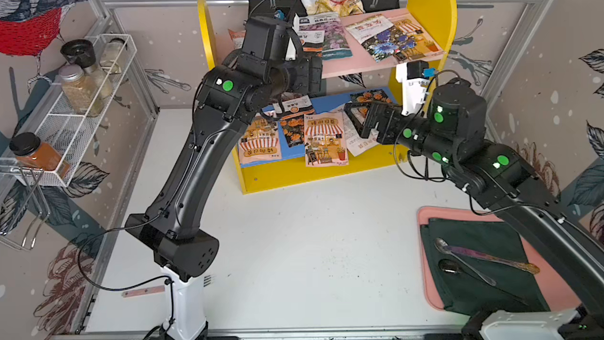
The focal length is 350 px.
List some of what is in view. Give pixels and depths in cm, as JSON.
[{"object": "small metal spoon", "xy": [490, 282], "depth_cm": 83.8}, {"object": "colourful handled spoon", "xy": [441, 244], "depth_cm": 89.2}]
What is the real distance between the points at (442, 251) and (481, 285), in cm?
10.8
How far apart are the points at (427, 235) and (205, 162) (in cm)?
67.6
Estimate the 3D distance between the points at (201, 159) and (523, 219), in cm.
42.6
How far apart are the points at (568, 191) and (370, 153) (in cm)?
51.8
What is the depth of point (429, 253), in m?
0.883
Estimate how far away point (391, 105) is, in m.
0.578
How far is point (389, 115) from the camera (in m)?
0.567
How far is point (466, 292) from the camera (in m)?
0.818
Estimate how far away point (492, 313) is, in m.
0.663
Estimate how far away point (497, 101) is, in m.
1.212
